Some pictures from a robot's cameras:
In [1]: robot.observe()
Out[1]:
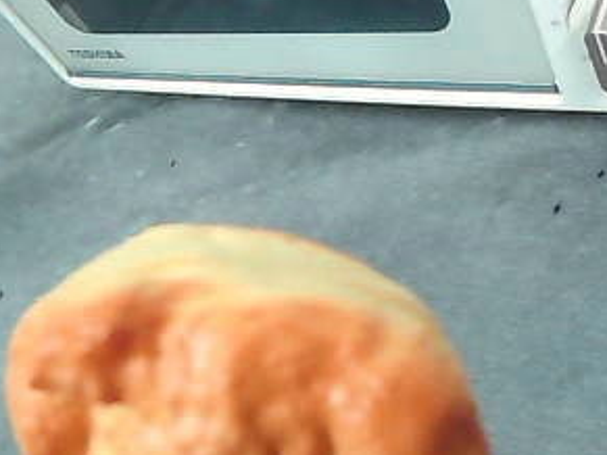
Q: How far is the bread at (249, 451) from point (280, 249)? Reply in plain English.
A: 2.7 centimetres or so.
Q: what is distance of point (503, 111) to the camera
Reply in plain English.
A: Roughly 43.7 centimetres.
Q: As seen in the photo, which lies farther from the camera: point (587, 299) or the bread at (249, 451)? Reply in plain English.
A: Point (587, 299), it's more distant.
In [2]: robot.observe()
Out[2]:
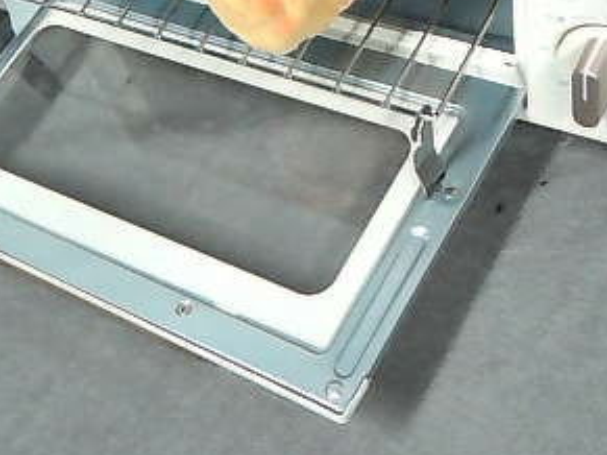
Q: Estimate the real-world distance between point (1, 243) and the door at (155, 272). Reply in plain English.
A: Roughly 8.2 centimetres.
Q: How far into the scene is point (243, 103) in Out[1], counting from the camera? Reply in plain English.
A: Somewhere near 51.8 centimetres.
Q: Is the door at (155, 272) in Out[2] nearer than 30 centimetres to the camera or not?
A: No
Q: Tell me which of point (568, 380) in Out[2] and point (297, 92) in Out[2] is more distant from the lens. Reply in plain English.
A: Point (297, 92) in Out[2] is further.
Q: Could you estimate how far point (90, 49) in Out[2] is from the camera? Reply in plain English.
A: Somewhere near 53.8 centimetres.
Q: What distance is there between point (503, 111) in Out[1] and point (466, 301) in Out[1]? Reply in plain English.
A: The distance is about 9.8 centimetres.
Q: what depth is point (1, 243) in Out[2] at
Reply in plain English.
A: It's 42.4 centimetres away.
